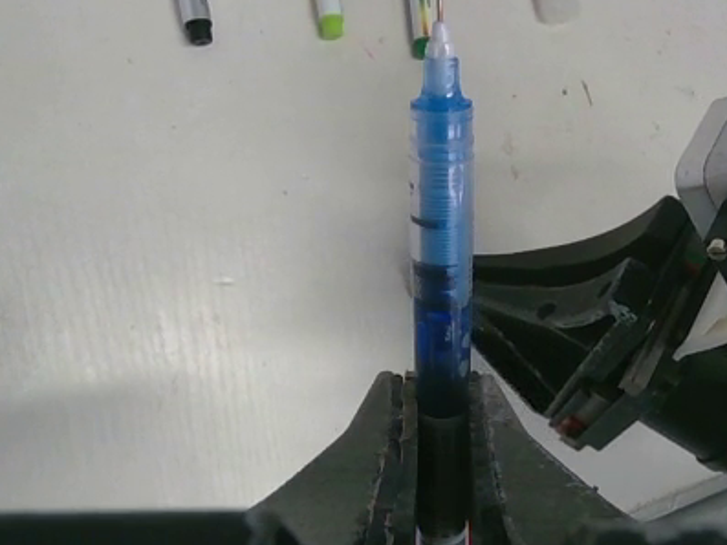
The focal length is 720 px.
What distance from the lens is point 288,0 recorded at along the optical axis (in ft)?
1.039

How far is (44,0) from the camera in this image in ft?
0.903

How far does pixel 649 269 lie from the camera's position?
0.745 feet

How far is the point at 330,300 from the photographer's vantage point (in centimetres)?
31.1

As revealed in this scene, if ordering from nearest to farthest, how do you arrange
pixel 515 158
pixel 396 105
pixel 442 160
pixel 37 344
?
pixel 442 160 → pixel 37 344 → pixel 396 105 → pixel 515 158

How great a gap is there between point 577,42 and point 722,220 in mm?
239

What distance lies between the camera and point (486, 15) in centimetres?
36.3

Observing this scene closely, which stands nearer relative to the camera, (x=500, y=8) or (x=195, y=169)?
(x=195, y=169)

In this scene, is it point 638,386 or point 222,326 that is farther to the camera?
point 222,326

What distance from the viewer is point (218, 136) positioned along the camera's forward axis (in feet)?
0.977

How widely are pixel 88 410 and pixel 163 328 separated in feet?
0.128

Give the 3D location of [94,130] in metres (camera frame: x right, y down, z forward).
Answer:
(-0.098, -0.052, 0.278)

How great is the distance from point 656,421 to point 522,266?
8.1 cm

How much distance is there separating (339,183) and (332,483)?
0.788 feet

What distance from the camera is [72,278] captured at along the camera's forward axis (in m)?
0.269

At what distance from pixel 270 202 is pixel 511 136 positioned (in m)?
0.134

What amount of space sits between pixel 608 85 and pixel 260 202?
0.218 meters

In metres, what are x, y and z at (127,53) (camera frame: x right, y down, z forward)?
(-0.088, -0.082, 0.286)

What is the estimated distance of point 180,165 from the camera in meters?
0.290

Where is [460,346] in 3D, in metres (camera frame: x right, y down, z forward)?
(0.016, 0.012, 0.118)

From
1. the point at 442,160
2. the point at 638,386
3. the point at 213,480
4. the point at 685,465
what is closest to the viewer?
the point at 442,160

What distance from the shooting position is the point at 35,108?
0.887 ft

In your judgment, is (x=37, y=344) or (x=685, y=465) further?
(x=685, y=465)
